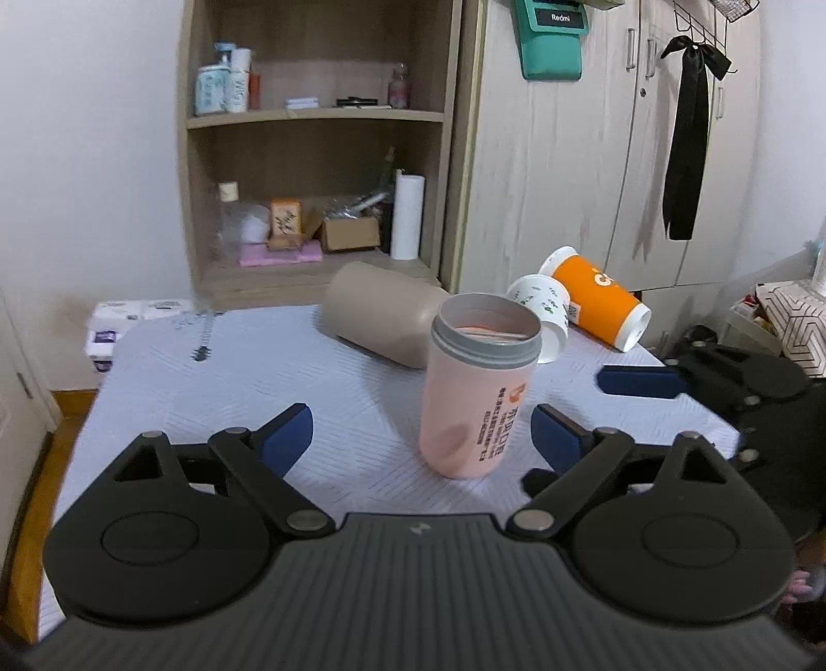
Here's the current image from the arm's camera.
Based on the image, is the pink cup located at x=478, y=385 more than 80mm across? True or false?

False.

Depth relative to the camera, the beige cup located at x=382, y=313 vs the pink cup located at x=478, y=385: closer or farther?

Farther.

